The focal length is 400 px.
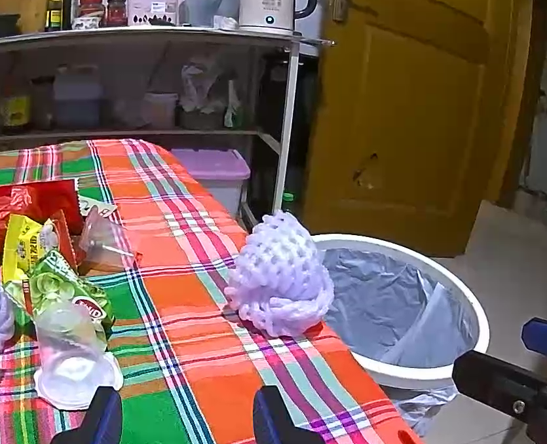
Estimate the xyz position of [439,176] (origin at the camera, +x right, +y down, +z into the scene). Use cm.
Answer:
(64.3, -19.2, 145.7)

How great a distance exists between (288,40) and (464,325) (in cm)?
83.9

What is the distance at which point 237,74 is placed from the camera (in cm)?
134.9

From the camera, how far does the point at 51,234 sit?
25.6 centimetres

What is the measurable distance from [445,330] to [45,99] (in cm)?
130.1

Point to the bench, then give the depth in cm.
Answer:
[196,424], 17.1 cm

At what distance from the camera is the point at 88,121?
120.0 centimetres

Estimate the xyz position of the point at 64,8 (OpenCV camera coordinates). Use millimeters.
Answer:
(-647, -763, 1099)

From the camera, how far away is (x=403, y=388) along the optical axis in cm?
29.1

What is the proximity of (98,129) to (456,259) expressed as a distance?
1.512 meters

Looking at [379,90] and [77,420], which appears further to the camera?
[379,90]

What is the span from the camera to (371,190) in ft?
4.575

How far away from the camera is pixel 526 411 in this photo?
0.116 m

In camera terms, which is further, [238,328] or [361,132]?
[361,132]

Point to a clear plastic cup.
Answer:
(75,358)

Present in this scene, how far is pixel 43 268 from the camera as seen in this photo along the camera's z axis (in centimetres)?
20.1

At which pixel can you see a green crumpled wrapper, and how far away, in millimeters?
(58, 289), 202 millimeters

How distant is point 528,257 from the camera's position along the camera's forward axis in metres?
1.903

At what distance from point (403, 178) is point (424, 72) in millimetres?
392

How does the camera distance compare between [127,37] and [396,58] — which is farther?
[396,58]
